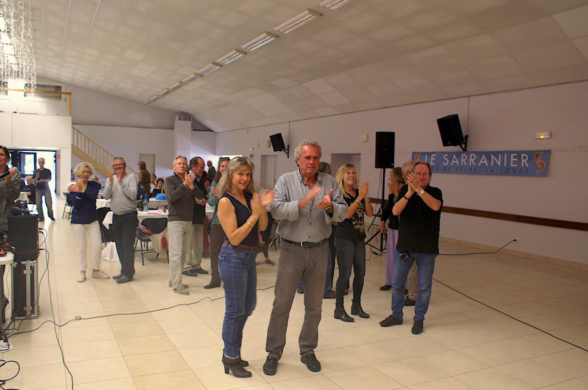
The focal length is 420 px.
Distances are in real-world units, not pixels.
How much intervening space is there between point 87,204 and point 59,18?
7.54 m

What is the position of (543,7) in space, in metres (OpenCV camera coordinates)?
(3.40, -2.56, 5.78)

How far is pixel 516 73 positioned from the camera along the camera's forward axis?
294 inches

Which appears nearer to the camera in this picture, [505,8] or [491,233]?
[505,8]

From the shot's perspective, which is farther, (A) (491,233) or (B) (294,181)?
(A) (491,233)

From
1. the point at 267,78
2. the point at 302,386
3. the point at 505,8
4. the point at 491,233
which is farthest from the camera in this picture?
the point at 267,78

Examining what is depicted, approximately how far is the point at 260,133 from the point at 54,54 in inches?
296

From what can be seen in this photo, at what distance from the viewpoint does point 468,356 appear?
3.45 meters

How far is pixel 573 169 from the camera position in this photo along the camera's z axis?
7.14 meters

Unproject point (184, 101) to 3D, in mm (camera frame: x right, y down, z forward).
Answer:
(-4559, -3902, 17641)

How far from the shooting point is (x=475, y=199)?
28.7 feet

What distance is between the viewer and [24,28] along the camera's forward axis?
1119 centimetres

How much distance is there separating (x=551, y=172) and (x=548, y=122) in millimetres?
882

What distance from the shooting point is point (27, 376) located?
9.32ft

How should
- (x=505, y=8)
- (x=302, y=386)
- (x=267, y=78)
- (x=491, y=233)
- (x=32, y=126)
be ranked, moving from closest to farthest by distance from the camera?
(x=302, y=386)
(x=505, y=8)
(x=491, y=233)
(x=267, y=78)
(x=32, y=126)

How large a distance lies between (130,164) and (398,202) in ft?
59.3

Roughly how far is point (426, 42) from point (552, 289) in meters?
4.50

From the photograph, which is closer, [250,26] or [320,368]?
[320,368]

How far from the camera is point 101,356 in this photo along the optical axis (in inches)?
126

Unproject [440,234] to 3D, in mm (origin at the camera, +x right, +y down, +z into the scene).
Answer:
(3295, 887, 9508)

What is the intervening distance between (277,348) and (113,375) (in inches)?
44.7

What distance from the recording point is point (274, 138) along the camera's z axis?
48.9 ft

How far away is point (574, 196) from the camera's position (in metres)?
7.16
